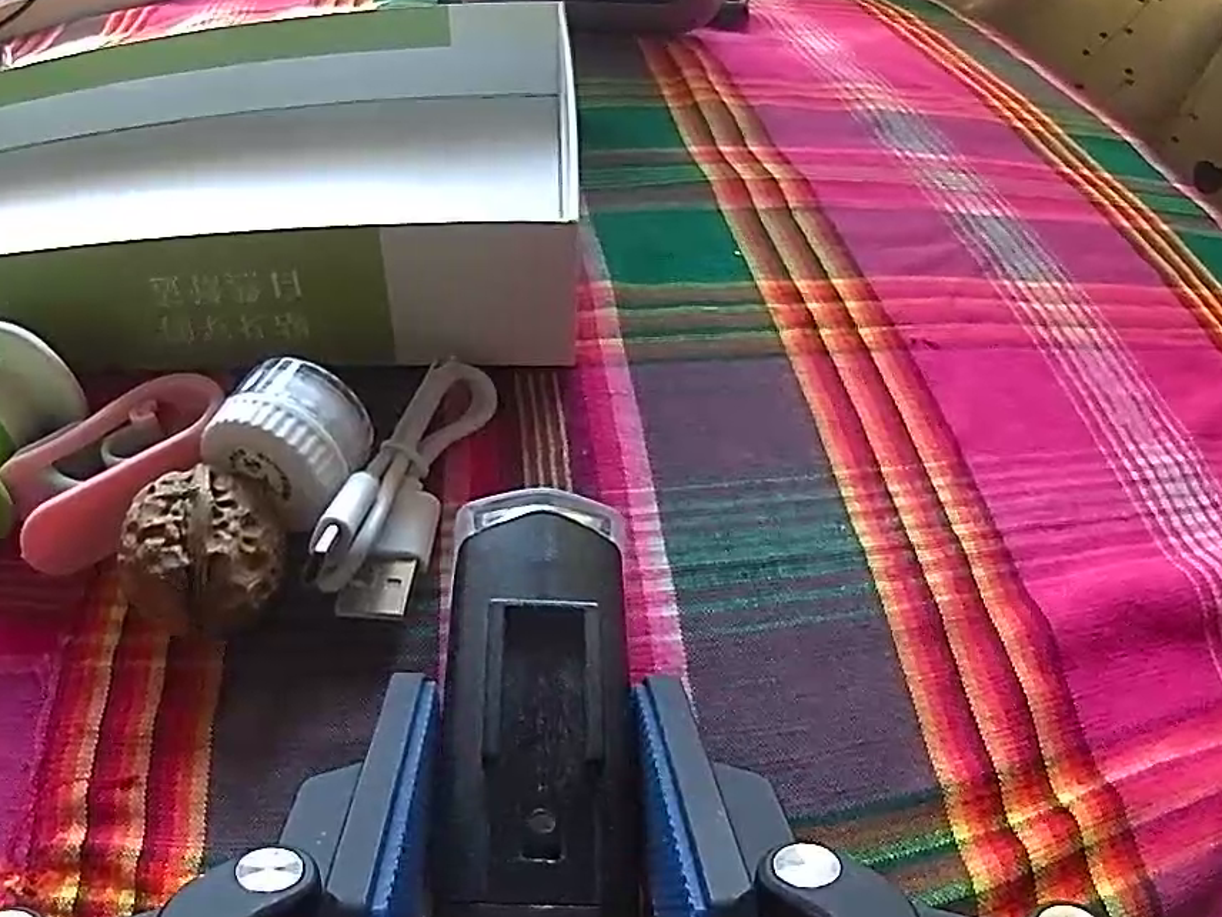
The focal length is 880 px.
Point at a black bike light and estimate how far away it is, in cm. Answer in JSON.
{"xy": [533, 709], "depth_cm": 10.7}
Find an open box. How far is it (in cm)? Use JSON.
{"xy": [190, 194], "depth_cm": 24.4}
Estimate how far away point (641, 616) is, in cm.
14.3
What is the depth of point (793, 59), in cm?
32.1
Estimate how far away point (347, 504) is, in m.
0.138
